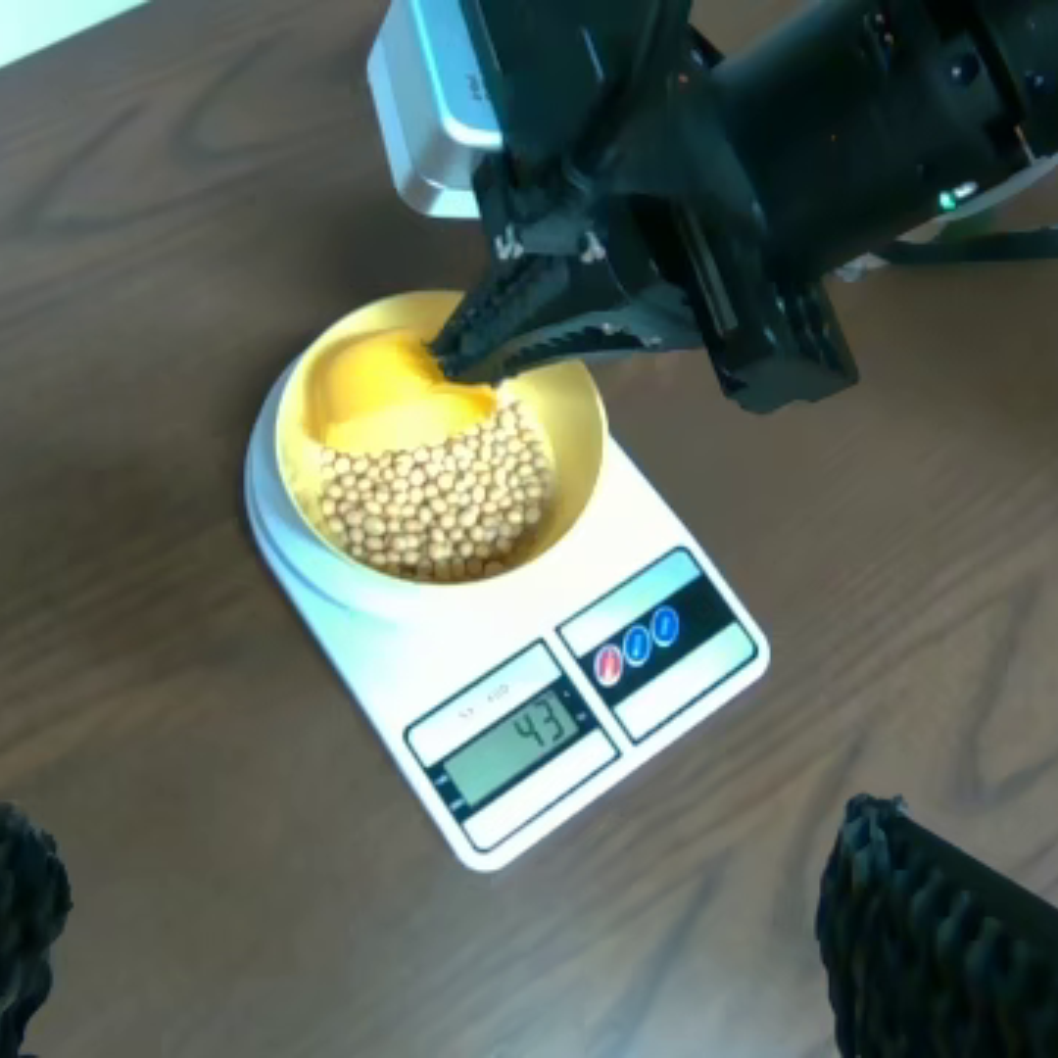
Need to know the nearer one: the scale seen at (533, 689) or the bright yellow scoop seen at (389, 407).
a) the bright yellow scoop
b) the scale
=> a
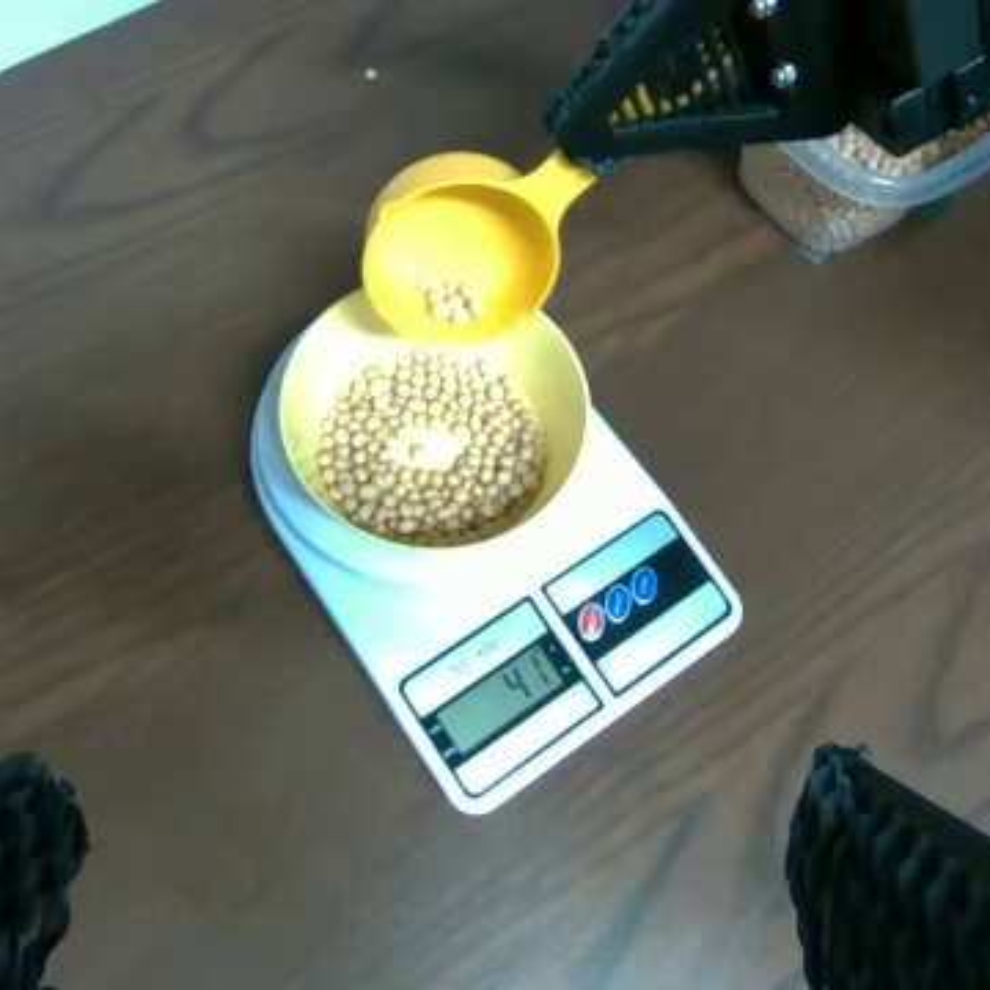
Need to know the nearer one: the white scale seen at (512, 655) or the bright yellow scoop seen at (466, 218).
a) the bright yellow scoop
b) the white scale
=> a
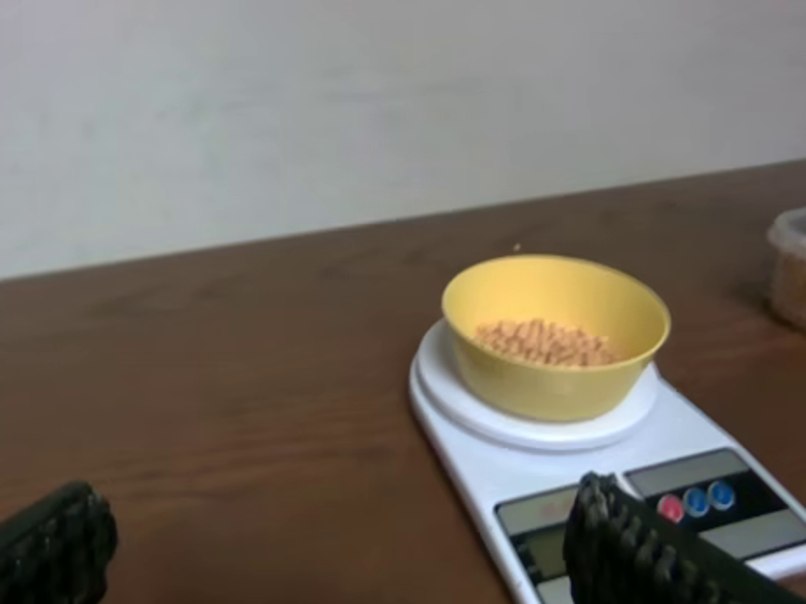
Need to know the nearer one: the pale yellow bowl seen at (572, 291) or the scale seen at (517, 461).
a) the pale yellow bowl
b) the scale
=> b
